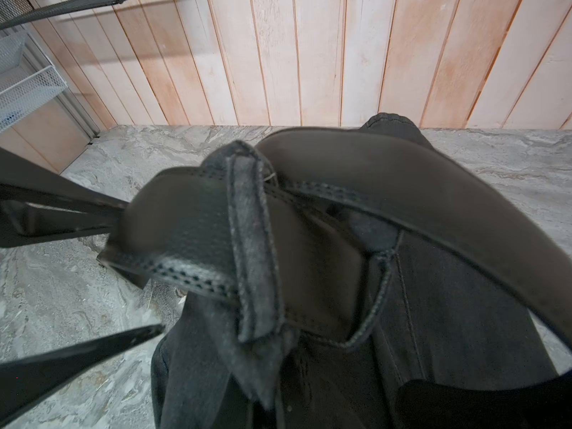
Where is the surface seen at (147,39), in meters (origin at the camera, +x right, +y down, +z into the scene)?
(-0.283, -0.333, 0.461)

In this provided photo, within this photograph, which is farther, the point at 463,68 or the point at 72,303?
the point at 463,68

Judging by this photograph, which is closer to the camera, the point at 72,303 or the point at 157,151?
the point at 72,303

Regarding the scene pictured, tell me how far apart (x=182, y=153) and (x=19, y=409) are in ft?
1.68

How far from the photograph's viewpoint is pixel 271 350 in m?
0.07

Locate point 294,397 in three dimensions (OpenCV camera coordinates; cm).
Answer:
(0.2, 4.2, 6.0)

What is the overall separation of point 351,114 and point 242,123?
0.787ft

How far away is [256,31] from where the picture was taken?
40.5cm

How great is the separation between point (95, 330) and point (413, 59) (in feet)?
1.91

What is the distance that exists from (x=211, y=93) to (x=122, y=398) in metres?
0.51

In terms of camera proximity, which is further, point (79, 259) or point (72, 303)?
point (79, 259)

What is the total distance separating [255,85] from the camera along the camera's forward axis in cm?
47.3

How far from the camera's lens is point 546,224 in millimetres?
307

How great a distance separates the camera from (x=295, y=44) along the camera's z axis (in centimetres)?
40.4

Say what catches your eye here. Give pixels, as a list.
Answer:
- belt [196, 230]

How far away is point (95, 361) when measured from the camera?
87 millimetres

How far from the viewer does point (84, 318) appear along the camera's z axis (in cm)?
31.8

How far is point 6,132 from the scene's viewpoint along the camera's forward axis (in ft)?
1.64
